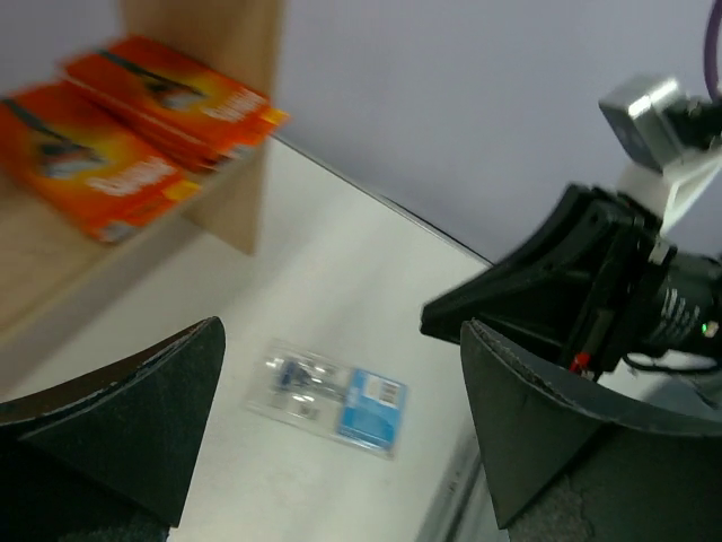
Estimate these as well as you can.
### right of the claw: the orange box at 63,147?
no

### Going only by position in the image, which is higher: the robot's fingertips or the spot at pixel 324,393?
the robot's fingertips

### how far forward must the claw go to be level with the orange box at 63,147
approx. 24.7 cm

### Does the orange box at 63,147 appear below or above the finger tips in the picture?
above

